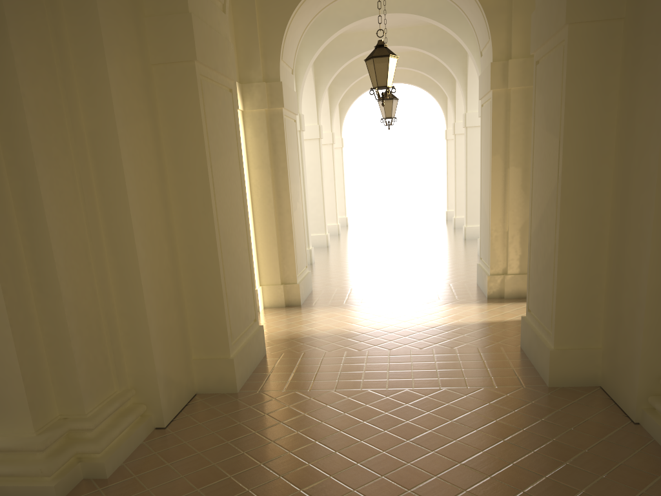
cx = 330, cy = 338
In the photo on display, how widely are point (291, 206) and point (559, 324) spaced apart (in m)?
5.96

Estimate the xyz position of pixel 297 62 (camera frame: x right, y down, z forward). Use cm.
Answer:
(-84, -711, 1457)

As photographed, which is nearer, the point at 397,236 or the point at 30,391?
the point at 30,391

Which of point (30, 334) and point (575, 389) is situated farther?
point (575, 389)

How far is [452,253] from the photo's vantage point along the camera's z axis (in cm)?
1617

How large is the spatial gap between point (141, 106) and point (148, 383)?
8.87 feet

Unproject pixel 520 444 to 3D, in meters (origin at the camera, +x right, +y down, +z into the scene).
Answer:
(1.67, 0.93, 4.96)

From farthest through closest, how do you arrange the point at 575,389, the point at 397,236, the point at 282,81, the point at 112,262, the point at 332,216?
the point at 332,216 > the point at 397,236 > the point at 282,81 > the point at 575,389 > the point at 112,262

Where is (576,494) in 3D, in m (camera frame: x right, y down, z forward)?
(1.81, 1.15, 4.17)

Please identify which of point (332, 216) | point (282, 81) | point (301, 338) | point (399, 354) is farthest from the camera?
point (332, 216)

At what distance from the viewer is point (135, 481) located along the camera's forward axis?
4786 mm

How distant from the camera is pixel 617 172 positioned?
5.43m

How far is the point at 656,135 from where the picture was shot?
15.0ft

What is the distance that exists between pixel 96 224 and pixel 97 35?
1582 millimetres

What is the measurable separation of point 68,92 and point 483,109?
7942 mm

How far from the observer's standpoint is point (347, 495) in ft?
14.3

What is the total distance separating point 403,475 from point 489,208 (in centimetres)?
696

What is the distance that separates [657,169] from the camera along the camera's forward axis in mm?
4587

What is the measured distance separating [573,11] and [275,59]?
588 centimetres

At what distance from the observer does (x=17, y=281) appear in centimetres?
452

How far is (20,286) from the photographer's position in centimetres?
456

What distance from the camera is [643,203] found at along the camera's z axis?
191 inches
